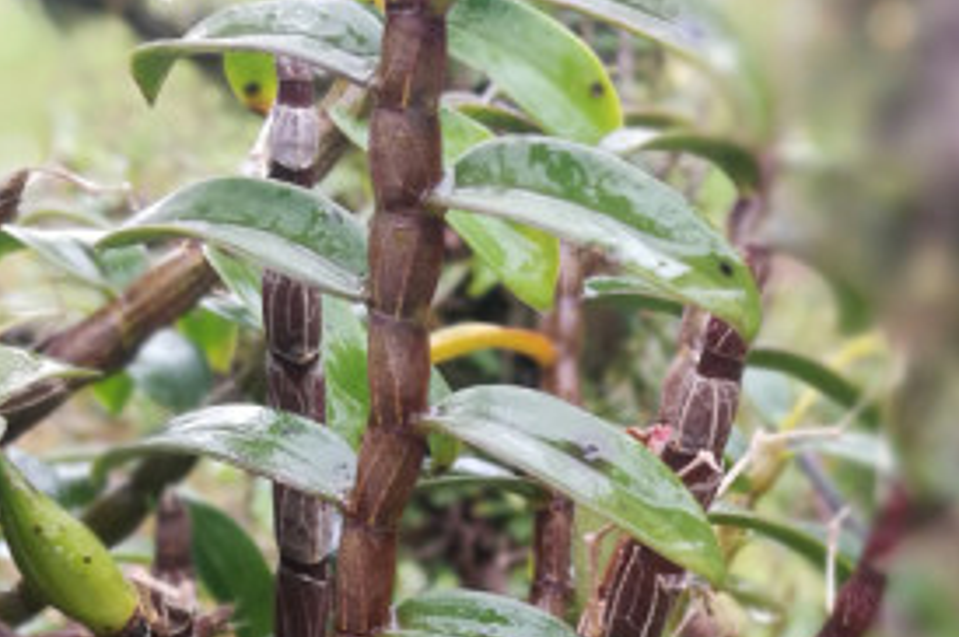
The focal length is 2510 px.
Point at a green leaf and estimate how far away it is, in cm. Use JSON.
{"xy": [607, 215], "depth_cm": 39.6}
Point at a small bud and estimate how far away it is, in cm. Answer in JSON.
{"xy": [61, 554], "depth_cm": 42.3}
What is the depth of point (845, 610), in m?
0.460
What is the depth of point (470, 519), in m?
0.625
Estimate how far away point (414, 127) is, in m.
0.386
